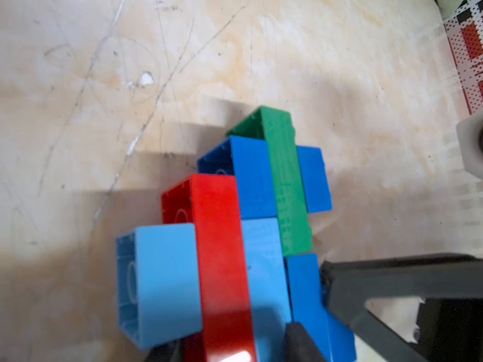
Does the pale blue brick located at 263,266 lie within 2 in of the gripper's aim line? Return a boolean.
True
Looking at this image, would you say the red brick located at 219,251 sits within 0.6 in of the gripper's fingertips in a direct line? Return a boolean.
False
